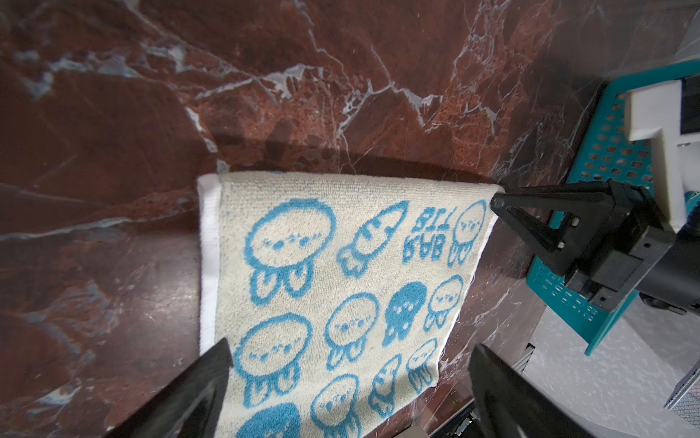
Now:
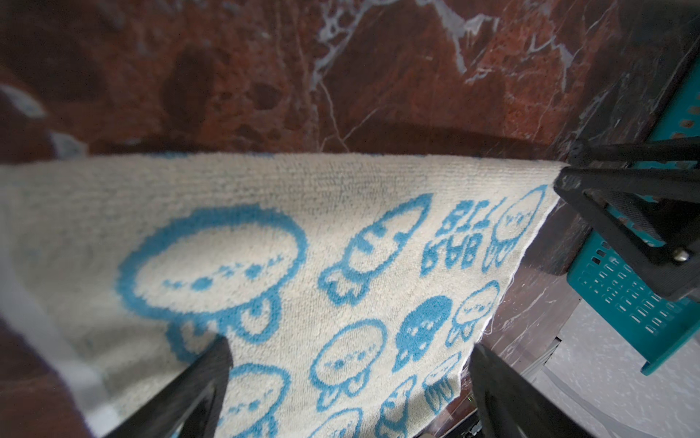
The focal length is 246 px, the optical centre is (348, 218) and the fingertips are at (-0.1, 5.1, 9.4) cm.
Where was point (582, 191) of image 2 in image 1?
[506, 208]
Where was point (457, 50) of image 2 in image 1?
[418, 114]
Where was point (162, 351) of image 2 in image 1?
[245, 291]
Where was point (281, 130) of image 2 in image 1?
[319, 159]
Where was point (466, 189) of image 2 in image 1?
[429, 200]
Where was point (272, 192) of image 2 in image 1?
[325, 193]
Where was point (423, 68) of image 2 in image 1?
[399, 124]
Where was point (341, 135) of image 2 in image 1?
[351, 162]
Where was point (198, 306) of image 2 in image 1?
[271, 261]
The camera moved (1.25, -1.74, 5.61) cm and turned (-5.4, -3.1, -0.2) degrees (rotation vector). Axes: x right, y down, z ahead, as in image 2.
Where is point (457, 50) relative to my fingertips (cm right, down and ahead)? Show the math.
Same point in image 1: (418, 114)
Lens distortion: small
Corrected for the turn = (418, 114) rotated by (5.4, 3.1, 0.2) degrees = (437, 84)
Parallax in y = 84 - 50 = 34 px
Pixels from centre = 84 - 218 = -134 px
Depth = (focal length × move down - pixels from centre × move ahead) / parallax = (246 × (-1.74) - (-134) × 5.61) / 34 = (-428.04 - (-751.74)) / 34 = 323.7 / 34 = 9.5 cm
Right of the camera ≈ 4.2 cm
Down from the camera ≈ -6.1 cm
Offset = (right, down, depth) - fingertips = (4.2, -6.1, 9.5) - (-0.1, 5.1, 9.4) = (4.3, -11.2, 0.1) cm
Between the fingers? no
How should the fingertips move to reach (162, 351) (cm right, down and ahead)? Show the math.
Same point in image 1: (245, 291)
Lens distortion: small
Corrected for the turn = (245, 291) rotated by (5.4, 3.1, 0.2) degrees = (262, 265)
Parallax in x = 262 - 162 = 100 px
Pixels from centre = 262 - 348 = -86 px
Depth = (focal length × move right - pixels from centre × move ahead) / parallax = (246 × 1.25 - (-86) × 5.61) / 100 = (307.5 - (-482.46)) / 100 = 789.96 / 100 = 7.9 cm
Right of the camera ≈ -6.0 cm
Down from the camera ≈ 4.0 cm
Offset = (right, down, depth) - fingertips = (-6.0, 4.0, 7.9) - (-0.1, 5.1, 9.4) = (-5.9, -1.1, -1.5) cm
Between the fingers? no
